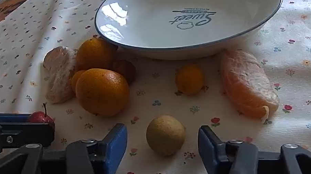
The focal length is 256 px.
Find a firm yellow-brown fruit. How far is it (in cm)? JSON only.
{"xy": [165, 134], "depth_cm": 16.3}
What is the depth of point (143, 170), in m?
0.163
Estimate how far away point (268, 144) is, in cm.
15.6
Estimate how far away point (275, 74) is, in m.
0.205
